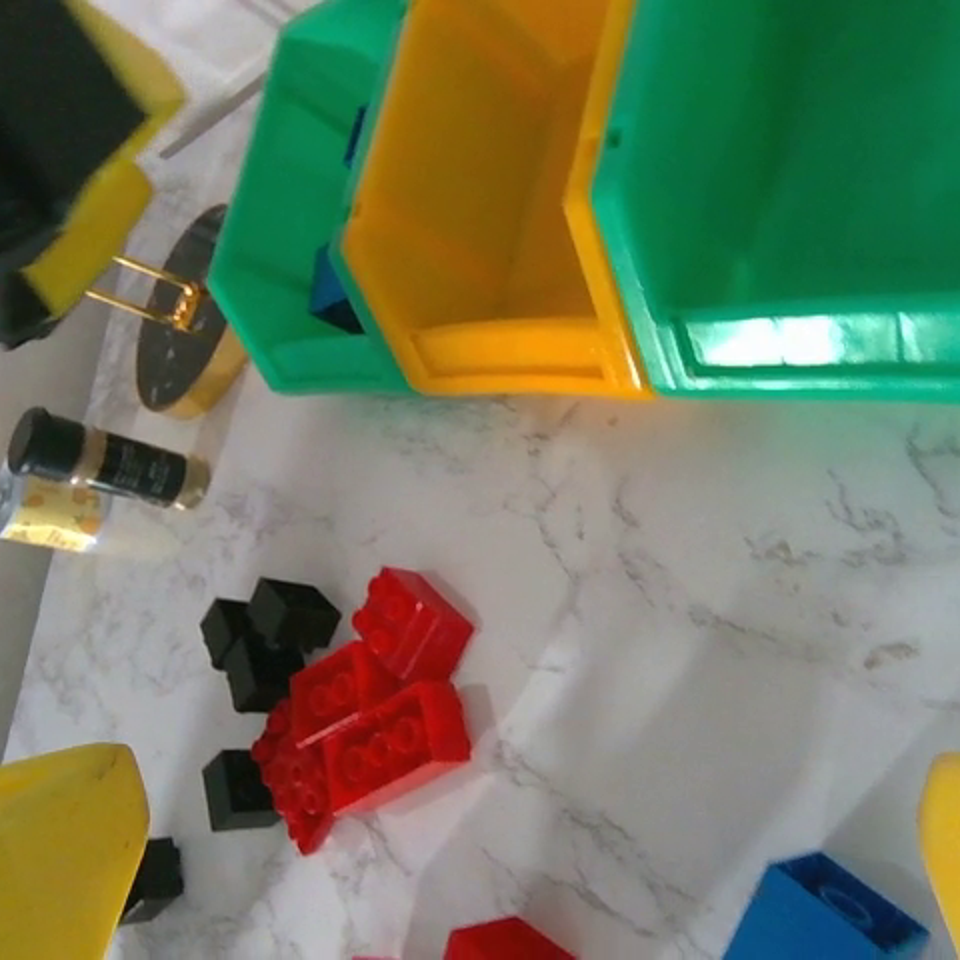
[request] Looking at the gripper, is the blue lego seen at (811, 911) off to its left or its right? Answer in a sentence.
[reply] Compared with the jaws, the blue lego seen at (811, 911) is off to the right.
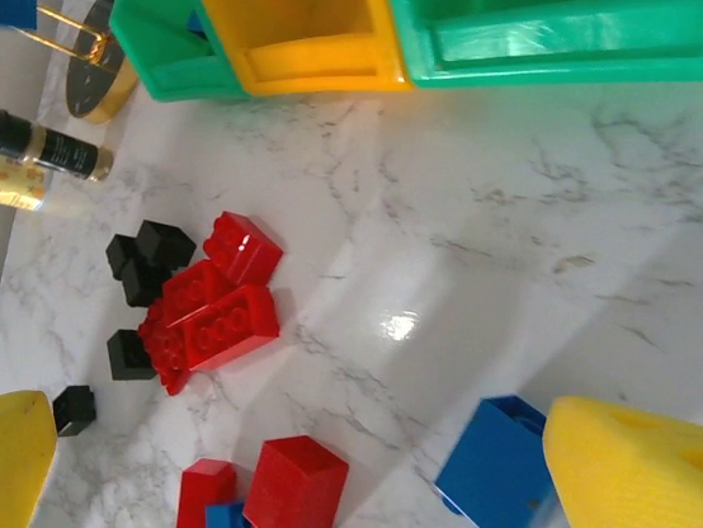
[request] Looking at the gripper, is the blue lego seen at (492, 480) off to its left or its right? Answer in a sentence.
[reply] Compared with the jaws, the blue lego seen at (492, 480) is off to the right.
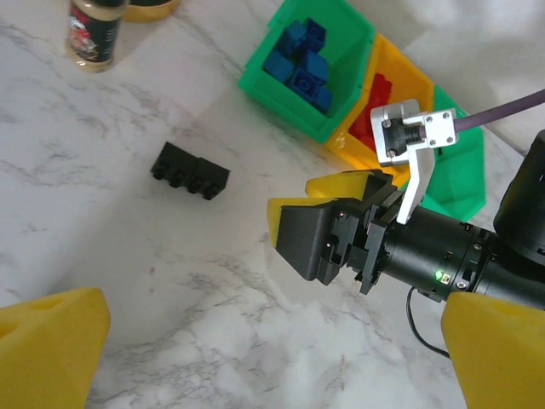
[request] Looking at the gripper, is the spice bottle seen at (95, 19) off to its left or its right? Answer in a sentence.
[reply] Compared with the jaws, the spice bottle seen at (95, 19) is off to the left.
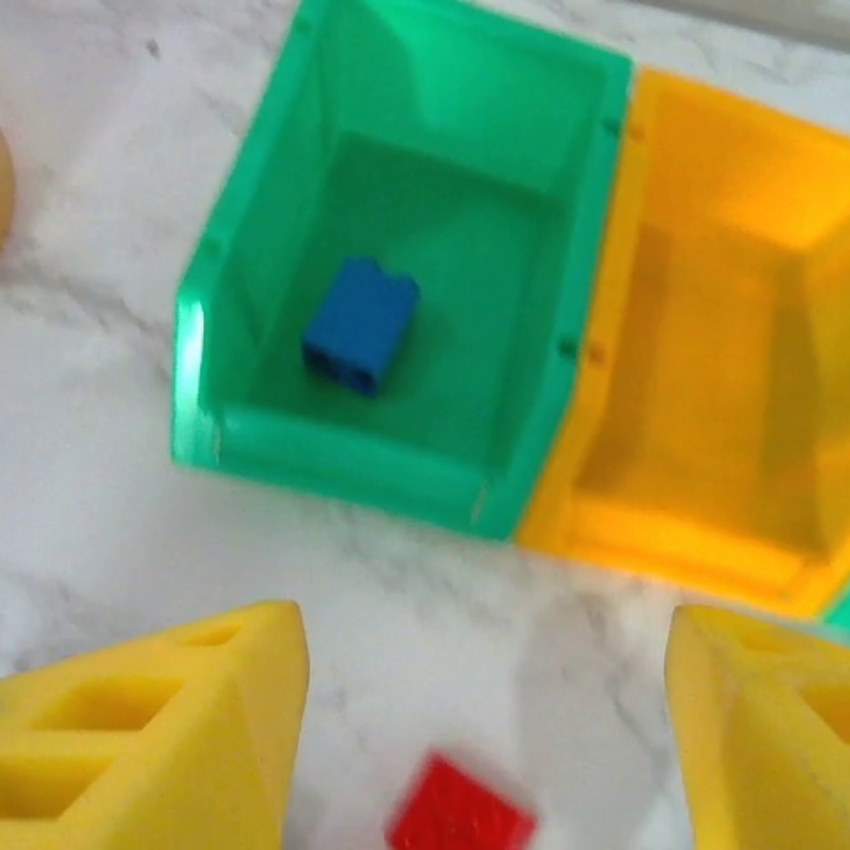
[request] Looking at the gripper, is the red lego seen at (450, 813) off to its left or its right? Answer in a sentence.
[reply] Compared with the jaws, the red lego seen at (450, 813) is off to the left.
